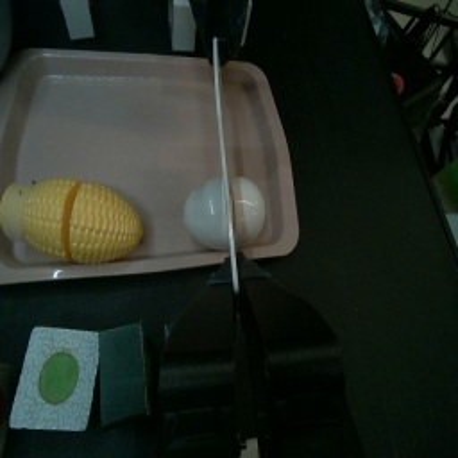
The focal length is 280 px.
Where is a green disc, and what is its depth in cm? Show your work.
Pixel: (76, 374)
Edge pixels: (42, 370), (74, 386)
Apparent span = sqrt((74 - 42)^2 + (386 - 370)^2) = 36 px
Physical span ≈ 1.5 cm
Depth = focal length * physical span / apparent span = 280 * 1.5 / 36 = 11.7 cm
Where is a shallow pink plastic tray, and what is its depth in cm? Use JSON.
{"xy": [161, 81], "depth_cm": 22.3}
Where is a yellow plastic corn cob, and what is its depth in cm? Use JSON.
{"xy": [74, 220], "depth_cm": 13.9}
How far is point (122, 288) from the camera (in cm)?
16.8
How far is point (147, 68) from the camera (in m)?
0.217
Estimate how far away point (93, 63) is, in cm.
20.7
